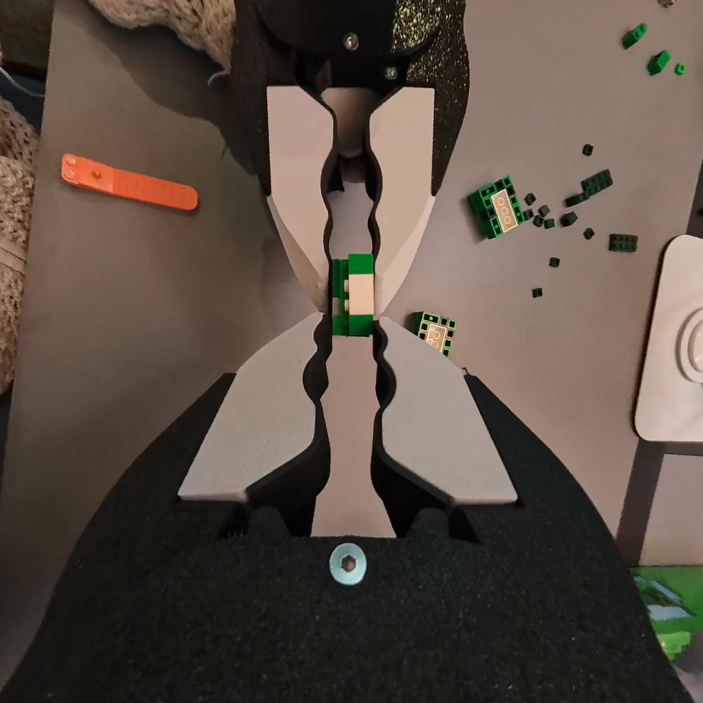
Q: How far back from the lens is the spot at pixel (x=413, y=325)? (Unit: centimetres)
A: Around 26.8 cm
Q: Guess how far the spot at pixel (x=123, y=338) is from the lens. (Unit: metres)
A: Around 0.214 m
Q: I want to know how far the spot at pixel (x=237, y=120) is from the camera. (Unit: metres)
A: Around 0.216 m
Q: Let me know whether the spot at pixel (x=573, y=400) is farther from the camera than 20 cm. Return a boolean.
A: True
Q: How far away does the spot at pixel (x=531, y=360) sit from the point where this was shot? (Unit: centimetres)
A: Around 30.8 cm
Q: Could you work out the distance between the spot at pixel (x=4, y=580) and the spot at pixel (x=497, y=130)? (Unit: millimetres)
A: Around 493 mm
